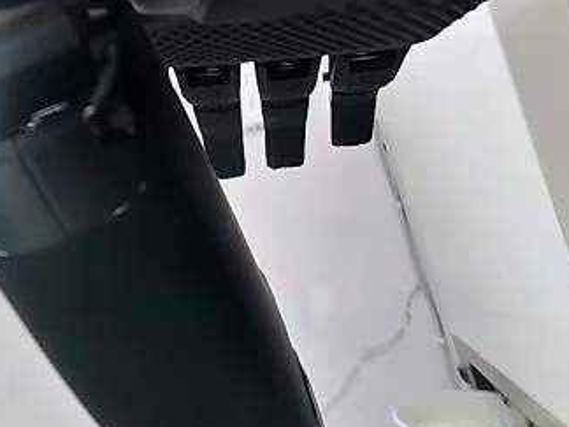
(1) How far does pixel column 250, row 317 lie from the point of view of this shot? Give it in millimeters. Digits only.
Solution: 74
(2) Which has the lower depth value, pixel column 208, row 355 or pixel column 545, row 239?
Solution: pixel column 208, row 355
(3) If I'm looking through this camera, how far away is pixel column 164, row 55? Give it in millimeters. Digits only.
Solution: 74
